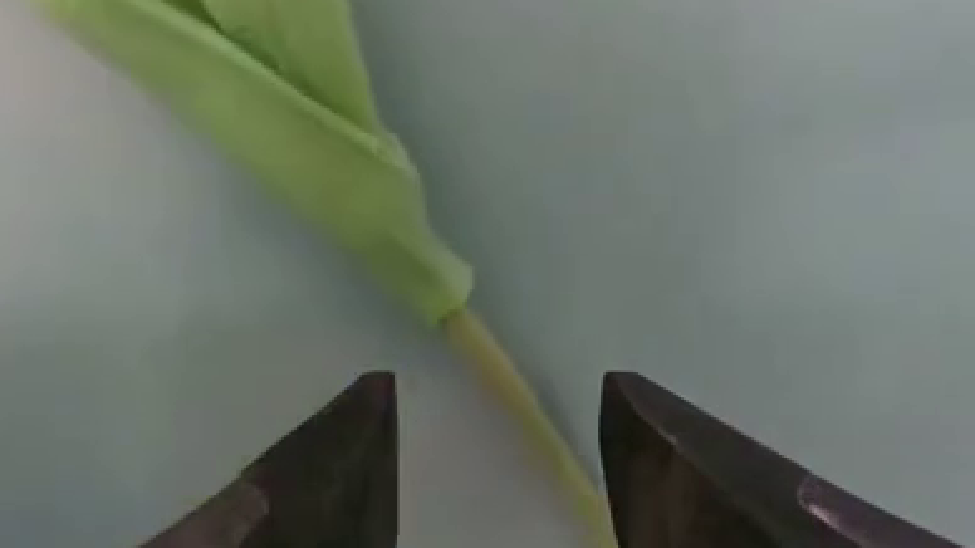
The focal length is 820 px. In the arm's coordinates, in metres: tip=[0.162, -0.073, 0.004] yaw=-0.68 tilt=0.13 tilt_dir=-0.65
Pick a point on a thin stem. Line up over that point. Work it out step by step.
Thin stem: pixel (521, 413)
Spot straight below the gripper: (495, 400)
Offset right in the picture ≈ 0.005 m
Offset up in the picture ≈ -0.003 m
Picture right, in the arm's axes = (cos(yaw), sin(yaw)) = (cos(-0.68), sin(-0.68)) = (0.778, -0.629)
Picture up, in the arm's axes = (-sin(yaw), cos(yaw)) = (0.629, 0.778)
Move = offset right × picture right + offset up × picture up = 0.005 × (0.778, -0.629) + (-0.003) × (0.629, 0.778) = (0.002, -0.005) m
New position = tip + move = (0.162, -0.073) + (0.002, -0.005) = (0.164, -0.078) m
Length of the move = √(0.002² + (-0.005)²) = 0.005 m
Lined up before the move (within 0.02 m)? 0.005 < 0.02, so yes
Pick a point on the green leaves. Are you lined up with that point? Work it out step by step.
Green leaves: pixel (242, 86)
Spot straight below the gripper: (495, 400)
Offset right in the picture ≈ -0.030 m
Offset up in the picture ≈ 0.044 m
Picture right, in the arm's axes = (cos(yaw), sin(yaw)) = (cos(-0.68), sin(-0.68)) = (0.778, -0.629)
Picture up, in the arm's axes = (-sin(yaw), cos(yaw)) = (0.629, 0.778)
Move = offset right × picture right + offset up × picture up = -0.030 × (0.778, -0.629) + 0.044 × (0.629, 0.778) = (0.004, 0.053) m
New position = tip + move = (0.162, -0.073) + (0.004, 0.053) = (0.166, -0.020) m
Length of the move = √(0.004² + 0.053²) = 0.053 m
Lined up (within 0.02 m)? 0.053 ≥ 0.02, so no
